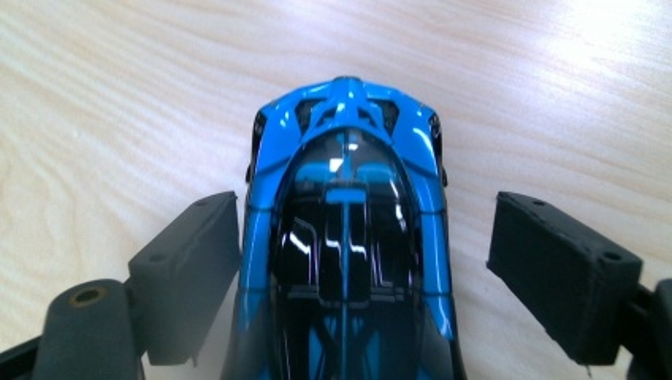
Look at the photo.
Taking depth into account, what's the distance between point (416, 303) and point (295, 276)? 3cm
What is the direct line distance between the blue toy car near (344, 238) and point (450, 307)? 3cm
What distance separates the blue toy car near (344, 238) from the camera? 8cm
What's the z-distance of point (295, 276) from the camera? 8cm
